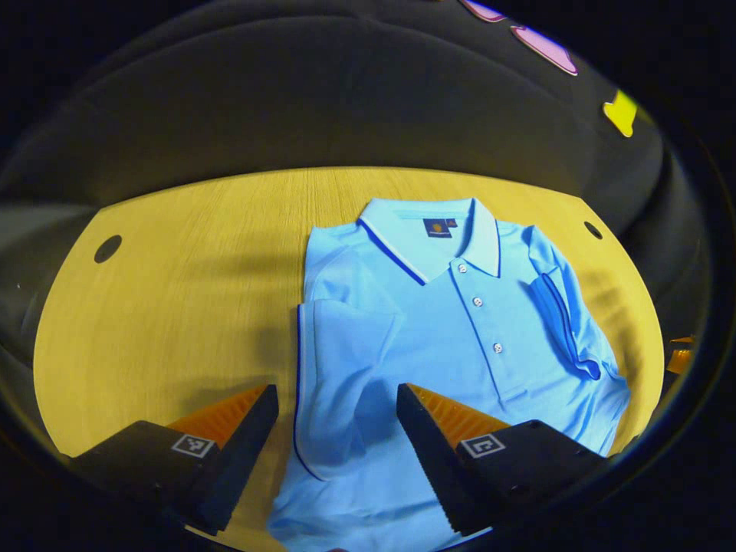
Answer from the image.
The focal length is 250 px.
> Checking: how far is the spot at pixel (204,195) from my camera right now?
The spot at pixel (204,195) has a depth from the camera of 0.277 m.
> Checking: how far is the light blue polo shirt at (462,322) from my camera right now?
The light blue polo shirt at (462,322) has a depth from the camera of 0.188 m.
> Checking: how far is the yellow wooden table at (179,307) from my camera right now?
The yellow wooden table at (179,307) has a depth from the camera of 0.172 m.
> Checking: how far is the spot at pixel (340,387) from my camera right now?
The spot at pixel (340,387) has a depth from the camera of 0.142 m.
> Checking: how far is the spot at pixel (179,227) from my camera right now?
The spot at pixel (179,227) has a depth from the camera of 0.236 m.
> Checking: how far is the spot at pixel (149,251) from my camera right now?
The spot at pixel (149,251) has a depth from the camera of 0.208 m.
